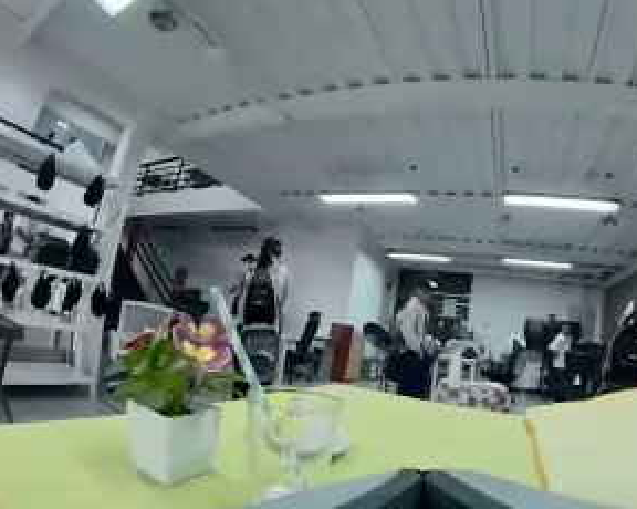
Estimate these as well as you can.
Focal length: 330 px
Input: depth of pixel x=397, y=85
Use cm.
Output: That's 262.3 centimeters.
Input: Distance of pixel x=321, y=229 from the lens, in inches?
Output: 223.1 inches from the camera.
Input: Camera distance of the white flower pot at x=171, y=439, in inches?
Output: It's roughly 11.1 inches from the lens.
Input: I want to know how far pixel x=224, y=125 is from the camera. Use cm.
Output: Pixel x=224, y=125 sits about 363.3 centimeters away.
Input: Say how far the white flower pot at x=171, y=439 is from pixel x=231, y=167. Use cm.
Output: Roughly 491.7 centimeters in a straight line.
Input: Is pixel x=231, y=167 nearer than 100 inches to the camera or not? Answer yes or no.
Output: no
